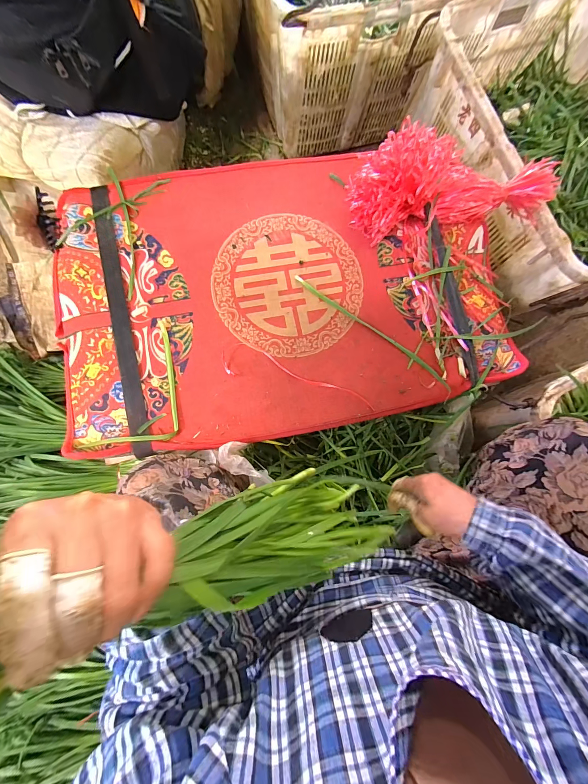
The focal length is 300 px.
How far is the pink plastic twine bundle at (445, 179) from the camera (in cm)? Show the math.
Opposite edges: (348, 203), (557, 162)
Real span ≈ 36.7 cm
Span in pixels = sqrt((557 - 348)^2 + (203 - 162)^2) = 213 px
Depth = focal length * real span / span in pixels = 300 * 36.7 / 213 = 51.7 cm
